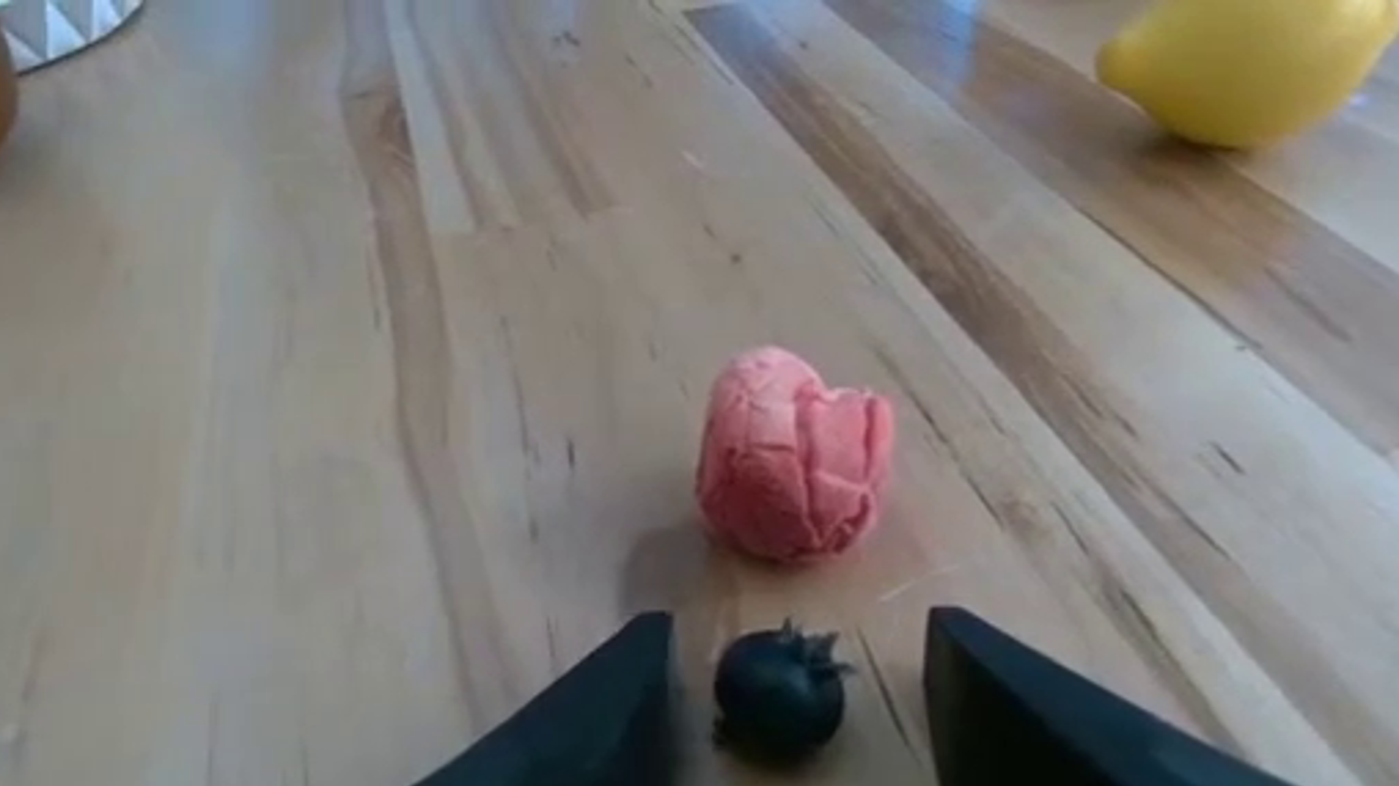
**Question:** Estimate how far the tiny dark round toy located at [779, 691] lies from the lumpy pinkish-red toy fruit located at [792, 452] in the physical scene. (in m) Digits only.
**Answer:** 0.030

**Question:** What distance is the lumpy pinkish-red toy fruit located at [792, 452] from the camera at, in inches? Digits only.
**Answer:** 4.5

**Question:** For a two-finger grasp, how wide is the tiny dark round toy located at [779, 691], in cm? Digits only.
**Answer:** 1.5

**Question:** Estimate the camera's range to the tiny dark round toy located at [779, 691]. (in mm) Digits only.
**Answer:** 103

